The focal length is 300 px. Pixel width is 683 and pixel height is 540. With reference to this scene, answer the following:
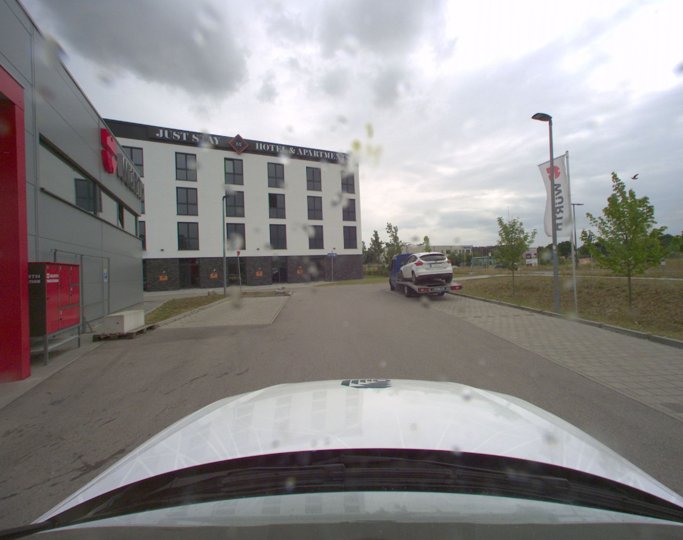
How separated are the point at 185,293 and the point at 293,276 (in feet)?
34.3

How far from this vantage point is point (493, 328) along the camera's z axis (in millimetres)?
7107

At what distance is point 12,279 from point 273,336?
13.8 ft

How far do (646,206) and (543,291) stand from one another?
29.9ft

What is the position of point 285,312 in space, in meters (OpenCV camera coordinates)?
(-1.93, 1.49, 10.91)

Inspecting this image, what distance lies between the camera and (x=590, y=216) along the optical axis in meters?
11.3

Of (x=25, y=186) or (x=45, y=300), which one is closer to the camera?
(x=25, y=186)

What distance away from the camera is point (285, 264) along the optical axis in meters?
32.5

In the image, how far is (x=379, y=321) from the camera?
851 centimetres

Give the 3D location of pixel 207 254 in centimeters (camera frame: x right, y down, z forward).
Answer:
(-1250, -143, 2934)

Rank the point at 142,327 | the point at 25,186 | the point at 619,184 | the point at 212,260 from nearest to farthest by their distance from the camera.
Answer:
1. the point at 25,186
2. the point at 142,327
3. the point at 619,184
4. the point at 212,260

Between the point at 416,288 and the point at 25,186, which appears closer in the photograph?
the point at 25,186

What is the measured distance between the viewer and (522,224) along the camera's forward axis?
54.5ft

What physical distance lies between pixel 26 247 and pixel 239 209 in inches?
1070

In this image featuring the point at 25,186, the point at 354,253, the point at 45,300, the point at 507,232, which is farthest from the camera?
the point at 354,253

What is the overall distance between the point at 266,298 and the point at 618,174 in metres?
16.5

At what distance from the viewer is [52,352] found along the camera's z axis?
5872 mm

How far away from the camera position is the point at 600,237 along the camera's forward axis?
34.7 ft

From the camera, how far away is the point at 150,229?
27639mm

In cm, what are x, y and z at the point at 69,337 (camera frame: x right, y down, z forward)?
(-538, 133, 647)

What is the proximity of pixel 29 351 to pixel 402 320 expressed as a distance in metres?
7.31

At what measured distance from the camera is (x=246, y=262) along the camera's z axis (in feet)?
101

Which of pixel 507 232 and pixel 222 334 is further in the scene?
pixel 507 232
